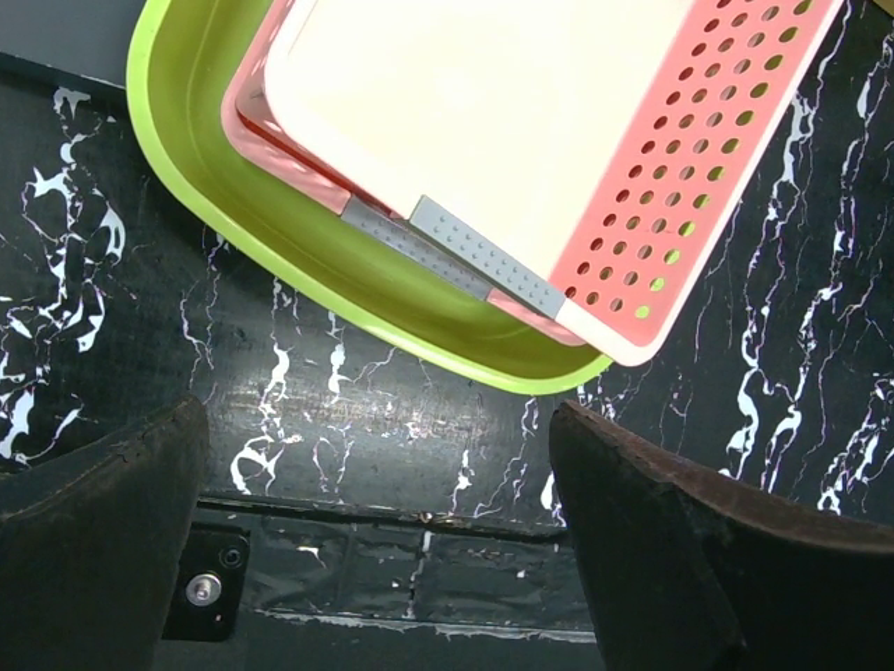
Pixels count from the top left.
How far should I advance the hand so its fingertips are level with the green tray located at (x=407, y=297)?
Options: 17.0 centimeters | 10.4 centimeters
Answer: 17.0 centimeters
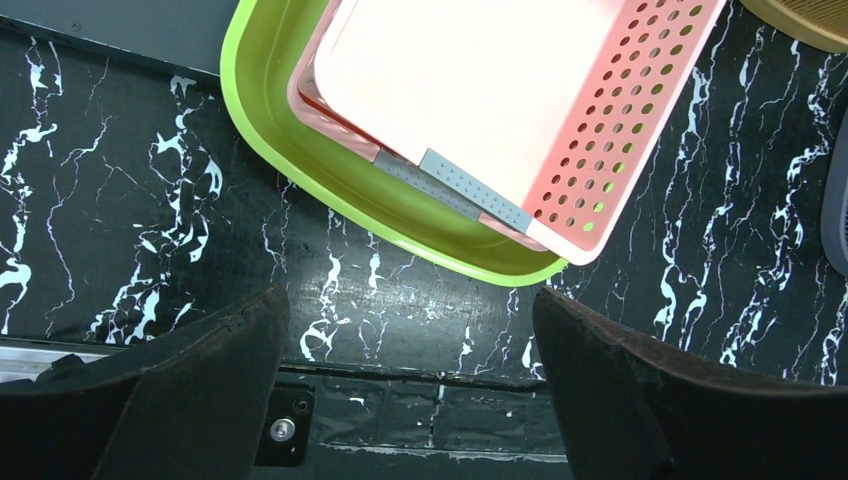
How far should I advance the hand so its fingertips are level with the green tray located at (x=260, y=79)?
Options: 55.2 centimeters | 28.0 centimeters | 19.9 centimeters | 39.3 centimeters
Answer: 19.9 centimeters
